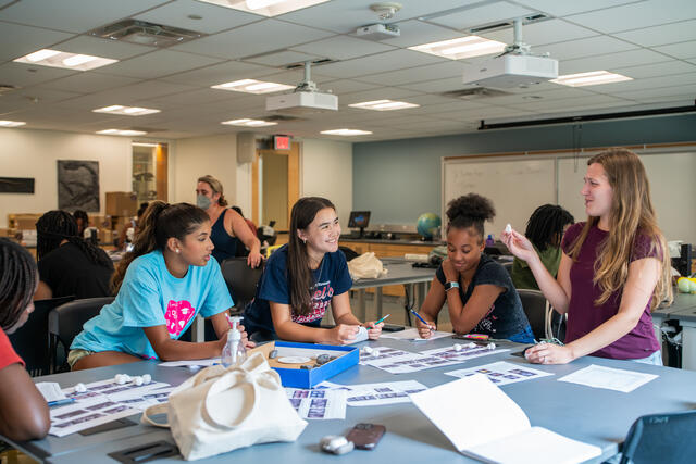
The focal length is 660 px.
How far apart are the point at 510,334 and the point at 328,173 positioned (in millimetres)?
8790

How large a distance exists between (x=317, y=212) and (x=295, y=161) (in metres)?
8.36

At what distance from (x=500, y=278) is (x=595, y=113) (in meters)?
6.22

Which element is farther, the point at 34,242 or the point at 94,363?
the point at 34,242

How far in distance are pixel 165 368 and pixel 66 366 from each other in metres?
0.85

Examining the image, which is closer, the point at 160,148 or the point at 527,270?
the point at 527,270

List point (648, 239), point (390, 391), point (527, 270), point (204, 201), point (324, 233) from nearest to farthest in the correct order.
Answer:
point (390, 391) < point (648, 239) < point (324, 233) < point (527, 270) < point (204, 201)

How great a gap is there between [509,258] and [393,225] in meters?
4.43

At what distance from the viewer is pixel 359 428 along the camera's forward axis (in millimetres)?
1534

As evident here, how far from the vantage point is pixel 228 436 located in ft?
4.51

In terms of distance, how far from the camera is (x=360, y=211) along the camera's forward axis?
37.7 ft

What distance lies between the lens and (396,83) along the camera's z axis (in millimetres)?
6188

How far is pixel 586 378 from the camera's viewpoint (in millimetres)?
2029

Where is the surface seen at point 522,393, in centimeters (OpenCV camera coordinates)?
(49, 46, 187)

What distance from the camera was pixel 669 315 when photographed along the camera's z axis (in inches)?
137

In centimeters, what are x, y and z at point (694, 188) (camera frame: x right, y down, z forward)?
(408, -51, 779)

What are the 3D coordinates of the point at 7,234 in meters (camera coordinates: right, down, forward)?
(-4.69, 0.03, 9.10)

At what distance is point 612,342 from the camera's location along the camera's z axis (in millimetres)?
2299

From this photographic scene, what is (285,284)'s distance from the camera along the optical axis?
2736 mm

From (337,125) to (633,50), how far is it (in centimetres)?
497

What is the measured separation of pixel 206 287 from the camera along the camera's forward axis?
2654mm

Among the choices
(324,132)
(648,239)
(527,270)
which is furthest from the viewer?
(324,132)

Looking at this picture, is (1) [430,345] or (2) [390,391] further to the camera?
(1) [430,345]
